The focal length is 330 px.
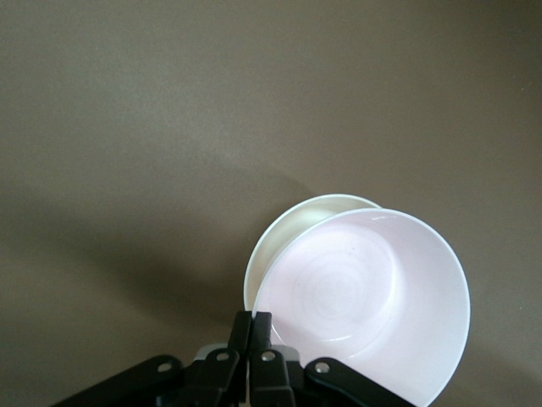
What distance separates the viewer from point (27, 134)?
7.97 inches

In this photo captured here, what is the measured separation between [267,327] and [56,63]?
0.671 ft

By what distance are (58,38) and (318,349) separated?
9.91 inches

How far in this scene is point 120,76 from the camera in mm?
213

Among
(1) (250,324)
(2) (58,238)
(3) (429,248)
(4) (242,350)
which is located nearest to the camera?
(4) (242,350)

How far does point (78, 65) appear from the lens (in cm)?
20.7

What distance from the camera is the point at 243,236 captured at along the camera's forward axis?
24.0 cm

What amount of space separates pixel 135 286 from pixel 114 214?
50mm

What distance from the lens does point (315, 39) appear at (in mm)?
242

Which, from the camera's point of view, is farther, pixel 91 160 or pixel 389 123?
pixel 389 123

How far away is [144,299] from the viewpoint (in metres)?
0.23

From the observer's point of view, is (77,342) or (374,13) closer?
(77,342)

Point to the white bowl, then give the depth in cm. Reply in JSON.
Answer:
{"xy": [298, 217], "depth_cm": 21.7}

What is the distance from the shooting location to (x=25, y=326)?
0.21 meters

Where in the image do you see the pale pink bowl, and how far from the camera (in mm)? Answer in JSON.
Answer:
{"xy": [364, 297], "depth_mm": 206}

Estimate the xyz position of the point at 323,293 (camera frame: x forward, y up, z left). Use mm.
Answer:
(205, -54, -31)

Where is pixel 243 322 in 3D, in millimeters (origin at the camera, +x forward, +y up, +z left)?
(147, -52, 14)

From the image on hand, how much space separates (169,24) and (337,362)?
0.22 metres

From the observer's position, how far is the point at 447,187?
279 mm
